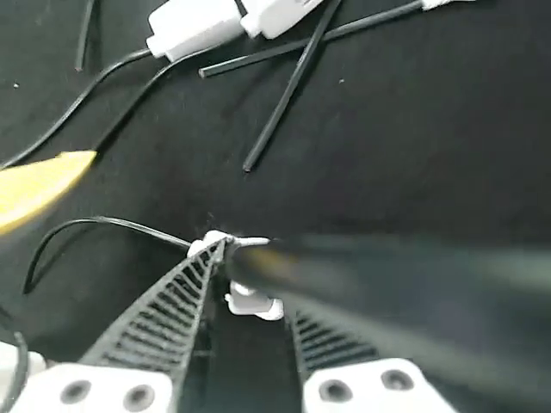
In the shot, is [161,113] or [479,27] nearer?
[479,27]

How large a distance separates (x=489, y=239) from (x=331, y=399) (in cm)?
13.0

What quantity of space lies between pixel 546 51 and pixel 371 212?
4.42 inches

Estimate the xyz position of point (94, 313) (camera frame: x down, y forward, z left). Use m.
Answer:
(0.060, 0.213, 0.095)

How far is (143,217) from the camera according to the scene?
8.64 inches

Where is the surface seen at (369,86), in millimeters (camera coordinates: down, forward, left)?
(-60, 203, -51)

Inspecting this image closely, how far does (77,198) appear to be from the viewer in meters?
0.234

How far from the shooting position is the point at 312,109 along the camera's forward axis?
0.685 feet

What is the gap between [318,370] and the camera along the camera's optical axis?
0.269 feet

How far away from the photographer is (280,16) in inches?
8.27

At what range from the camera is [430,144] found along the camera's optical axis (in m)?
0.189

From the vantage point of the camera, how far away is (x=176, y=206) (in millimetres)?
216

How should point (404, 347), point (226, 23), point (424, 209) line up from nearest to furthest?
1. point (404, 347)
2. point (424, 209)
3. point (226, 23)

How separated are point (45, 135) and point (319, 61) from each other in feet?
0.580

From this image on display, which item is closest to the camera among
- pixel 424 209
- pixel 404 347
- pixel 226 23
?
pixel 404 347

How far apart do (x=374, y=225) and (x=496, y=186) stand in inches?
2.22

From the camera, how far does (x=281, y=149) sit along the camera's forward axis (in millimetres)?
208

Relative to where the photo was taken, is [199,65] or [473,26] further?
[199,65]

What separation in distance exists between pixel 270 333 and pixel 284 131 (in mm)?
104

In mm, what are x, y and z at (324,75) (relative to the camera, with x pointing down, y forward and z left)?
(-69, 212, -29)

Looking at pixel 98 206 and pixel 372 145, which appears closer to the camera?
pixel 372 145

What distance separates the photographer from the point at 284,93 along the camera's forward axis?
0.699ft

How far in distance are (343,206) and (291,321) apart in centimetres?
10.4
